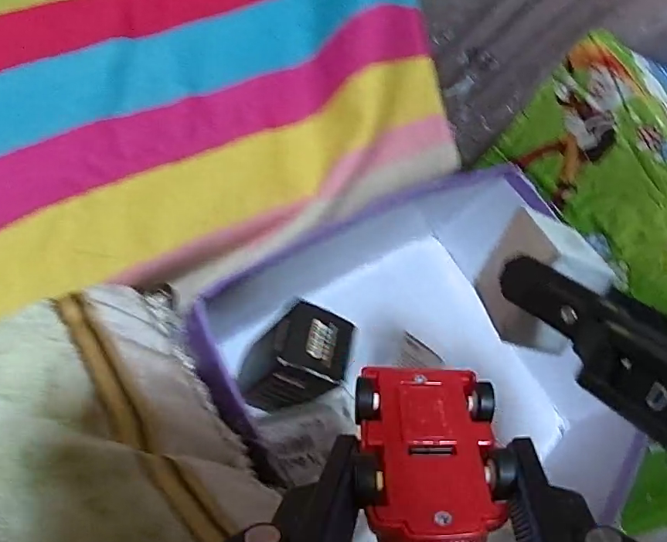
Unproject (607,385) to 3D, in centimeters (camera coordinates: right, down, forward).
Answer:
(6.7, 2.8, 10.1)

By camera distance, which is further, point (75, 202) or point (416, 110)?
point (416, 110)

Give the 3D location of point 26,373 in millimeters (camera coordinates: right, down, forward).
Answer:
(-96, 27, 122)

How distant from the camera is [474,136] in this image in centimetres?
109.7

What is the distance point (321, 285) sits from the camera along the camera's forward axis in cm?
36.2

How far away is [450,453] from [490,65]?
1.04m

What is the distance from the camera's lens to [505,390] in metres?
0.41

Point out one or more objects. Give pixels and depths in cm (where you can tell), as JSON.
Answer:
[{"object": "beige striped cushion", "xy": [5, 461]}, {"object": "black small box", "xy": [300, 357], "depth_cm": 23.9}, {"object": "red toy car", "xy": [427, 461], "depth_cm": 10.4}]

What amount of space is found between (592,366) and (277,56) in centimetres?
26.2

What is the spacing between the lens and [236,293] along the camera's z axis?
0.23 metres

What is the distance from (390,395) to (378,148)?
0.20m

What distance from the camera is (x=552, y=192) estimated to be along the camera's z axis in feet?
2.05

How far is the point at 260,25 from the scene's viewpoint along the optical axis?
0.29 m

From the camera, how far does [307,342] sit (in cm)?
24.5

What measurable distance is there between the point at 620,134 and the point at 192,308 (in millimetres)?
571

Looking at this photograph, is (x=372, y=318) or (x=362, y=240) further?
(x=372, y=318)

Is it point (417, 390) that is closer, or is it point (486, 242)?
point (417, 390)

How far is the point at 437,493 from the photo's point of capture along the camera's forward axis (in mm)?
96
